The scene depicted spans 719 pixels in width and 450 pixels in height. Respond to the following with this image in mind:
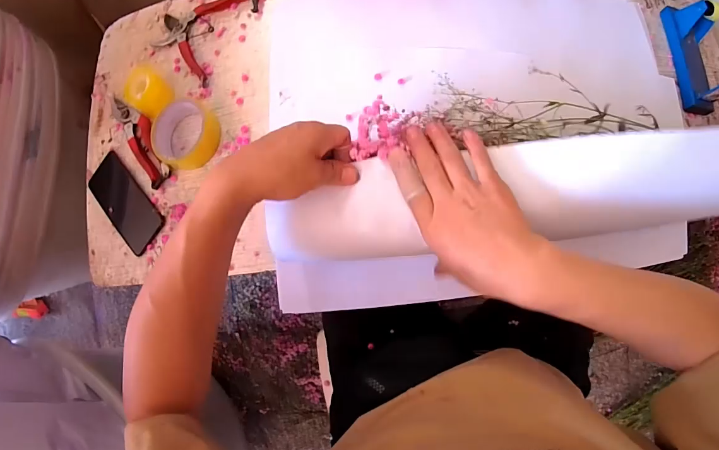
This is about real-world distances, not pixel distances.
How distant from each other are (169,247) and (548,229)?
1.065 ft

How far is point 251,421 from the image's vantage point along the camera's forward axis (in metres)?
1.108

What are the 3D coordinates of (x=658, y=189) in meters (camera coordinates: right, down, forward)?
(0.273, -0.029, 0.279)

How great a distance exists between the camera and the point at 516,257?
28.5 cm

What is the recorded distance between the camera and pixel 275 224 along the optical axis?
0.388m

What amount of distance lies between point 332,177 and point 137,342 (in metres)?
0.236

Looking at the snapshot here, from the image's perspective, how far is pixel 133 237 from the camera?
0.845 meters

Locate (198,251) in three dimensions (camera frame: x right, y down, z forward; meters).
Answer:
(-0.127, 0.022, 0.289)

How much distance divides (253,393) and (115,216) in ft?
2.170

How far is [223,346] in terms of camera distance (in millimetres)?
1101

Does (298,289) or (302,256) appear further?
(298,289)

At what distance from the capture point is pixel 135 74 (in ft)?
1.533

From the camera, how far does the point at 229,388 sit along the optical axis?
1.114m

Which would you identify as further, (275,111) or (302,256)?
(275,111)

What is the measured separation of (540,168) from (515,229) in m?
0.070

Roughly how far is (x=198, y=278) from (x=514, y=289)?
0.829 feet

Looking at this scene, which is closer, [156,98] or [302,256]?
[302,256]

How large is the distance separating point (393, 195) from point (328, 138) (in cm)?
8.1

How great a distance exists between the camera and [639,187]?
0.286 m

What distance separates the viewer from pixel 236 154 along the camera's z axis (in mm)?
312

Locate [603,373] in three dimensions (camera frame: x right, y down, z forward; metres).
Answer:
(0.797, 0.521, 1.050)
